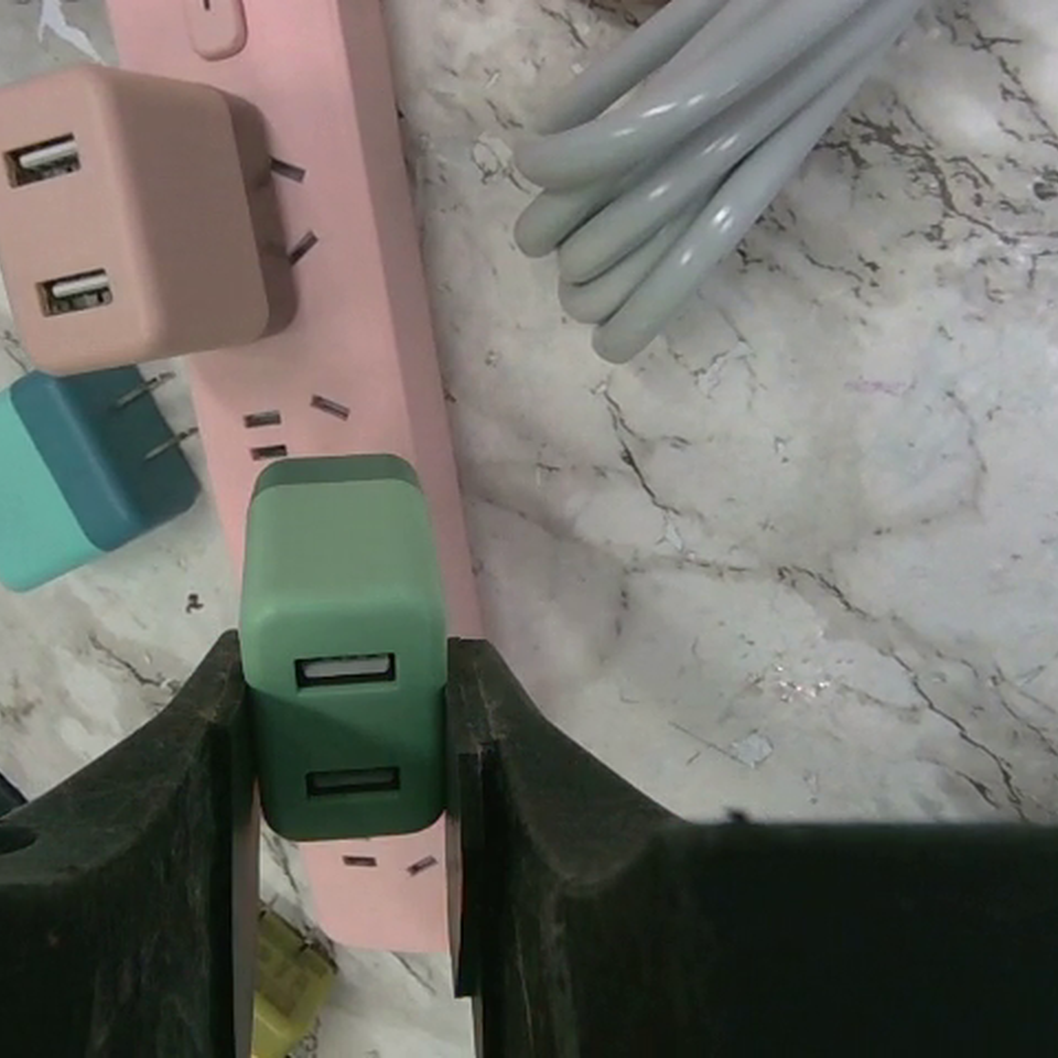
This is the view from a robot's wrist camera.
Prompt: Of the two, the teal charger at pixel 58,474 and the green USB charger plug, which is closest to the camera? Format: JSON
Response: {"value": "green USB charger plug"}

Prompt: Of the two, the pink charger at pixel 120,212 and the pink power strip, which is closest to the camera? Format: JSON
Response: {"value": "pink charger"}

Prompt: How far should the jaws open to grab the green USB charger plug in m? Format: JSON
Response: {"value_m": 0.025}

Prompt: Need to know how long the green USB charger plug is before moving on. (in m) Format: JSON
Response: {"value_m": 0.054}

